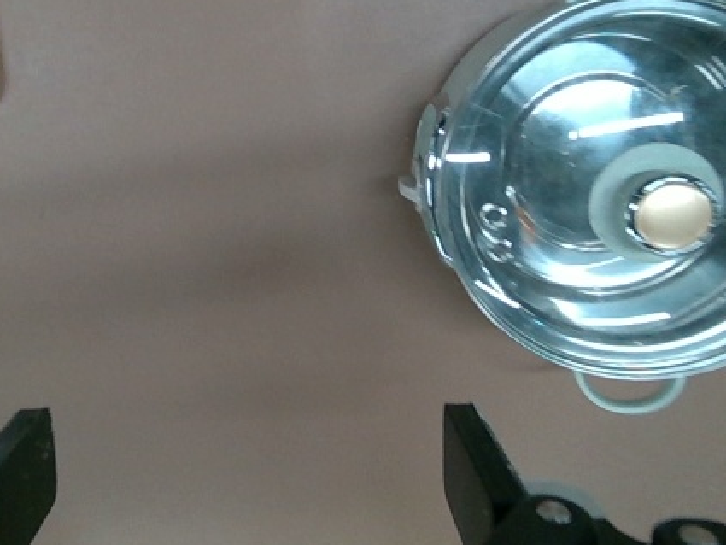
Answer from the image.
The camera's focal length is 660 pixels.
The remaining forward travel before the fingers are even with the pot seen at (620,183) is 203 mm.
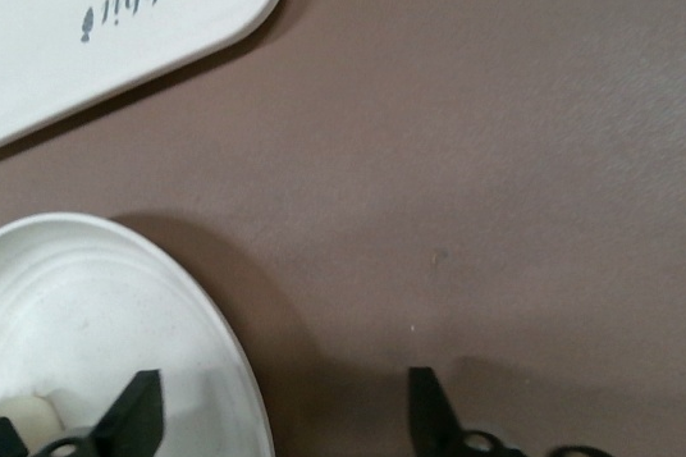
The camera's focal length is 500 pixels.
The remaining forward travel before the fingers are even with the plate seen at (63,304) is 65 mm.
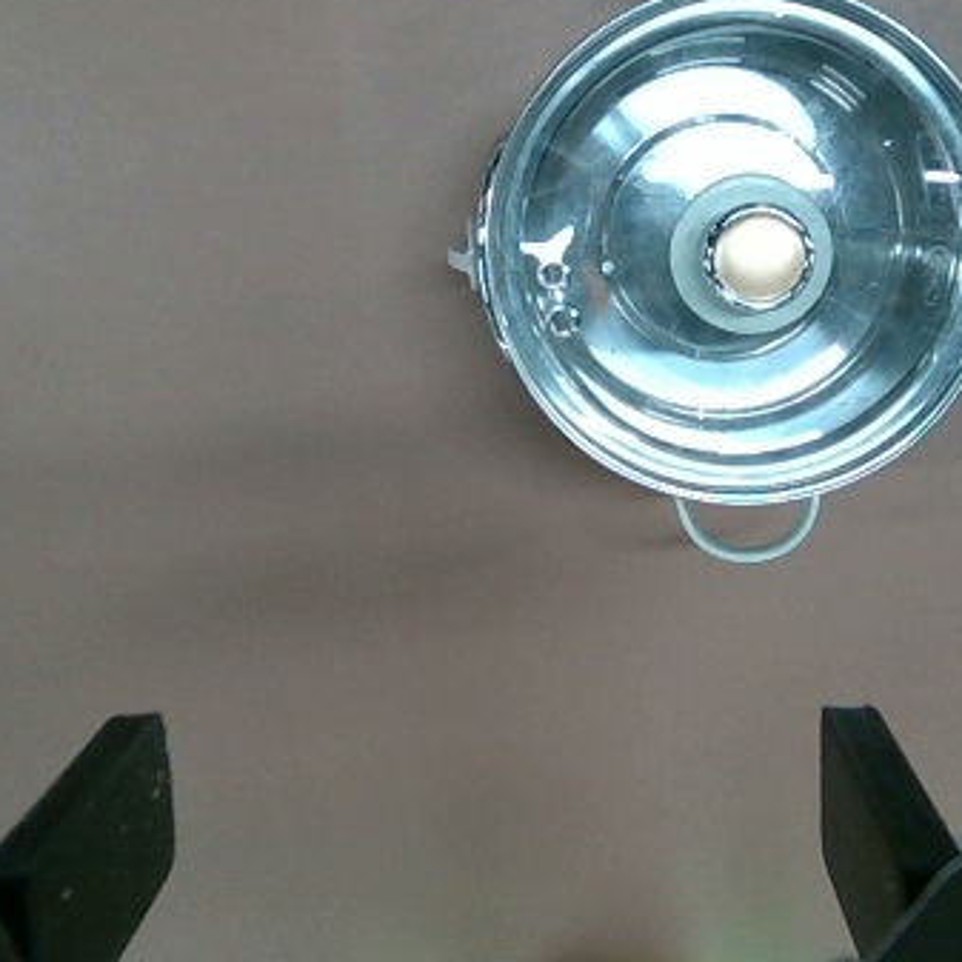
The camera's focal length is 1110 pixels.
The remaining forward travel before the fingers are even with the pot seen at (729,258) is 301 mm.
